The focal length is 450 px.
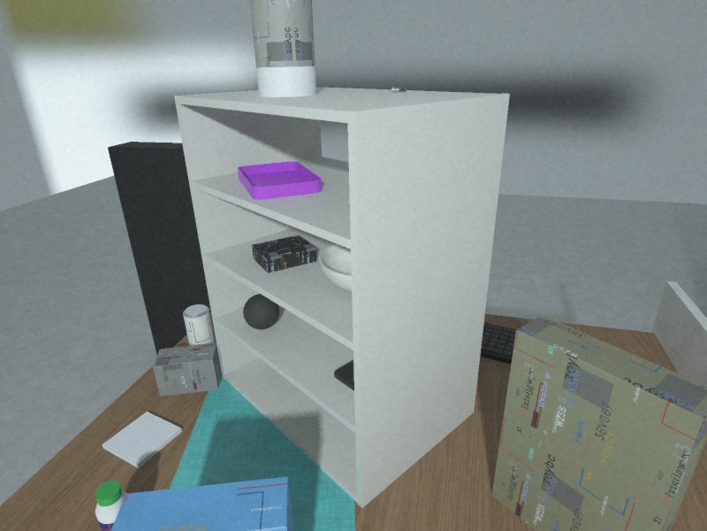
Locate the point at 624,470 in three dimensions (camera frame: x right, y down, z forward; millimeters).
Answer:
(301, 227, 504)

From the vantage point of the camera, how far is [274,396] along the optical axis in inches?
35.07

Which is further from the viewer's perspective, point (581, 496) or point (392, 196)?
point (581, 496)

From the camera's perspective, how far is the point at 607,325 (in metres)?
2.472

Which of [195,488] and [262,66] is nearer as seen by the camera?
[195,488]

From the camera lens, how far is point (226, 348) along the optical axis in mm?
938

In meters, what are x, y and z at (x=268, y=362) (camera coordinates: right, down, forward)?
(-0.145, 0.165, 0.772)

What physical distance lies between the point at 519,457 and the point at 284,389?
0.463 metres

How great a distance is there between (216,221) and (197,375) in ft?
1.029

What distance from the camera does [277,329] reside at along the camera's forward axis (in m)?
0.855

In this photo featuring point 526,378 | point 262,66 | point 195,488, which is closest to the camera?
point 195,488

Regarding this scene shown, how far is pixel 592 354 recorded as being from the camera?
1.706ft

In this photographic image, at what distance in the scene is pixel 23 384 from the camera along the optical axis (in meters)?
2.112

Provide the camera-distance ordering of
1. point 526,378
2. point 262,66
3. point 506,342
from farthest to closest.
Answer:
1. point 506,342
2. point 262,66
3. point 526,378

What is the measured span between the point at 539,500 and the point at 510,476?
0.152 ft

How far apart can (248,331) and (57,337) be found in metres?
2.172

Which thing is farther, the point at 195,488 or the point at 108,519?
the point at 108,519

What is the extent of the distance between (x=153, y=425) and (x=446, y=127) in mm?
719

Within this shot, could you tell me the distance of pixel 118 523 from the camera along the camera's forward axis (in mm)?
438

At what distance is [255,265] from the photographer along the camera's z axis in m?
0.792

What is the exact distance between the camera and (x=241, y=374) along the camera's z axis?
3.129 feet

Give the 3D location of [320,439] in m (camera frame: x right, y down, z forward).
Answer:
(-0.057, 0.301, 0.786)

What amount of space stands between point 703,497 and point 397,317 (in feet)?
1.811
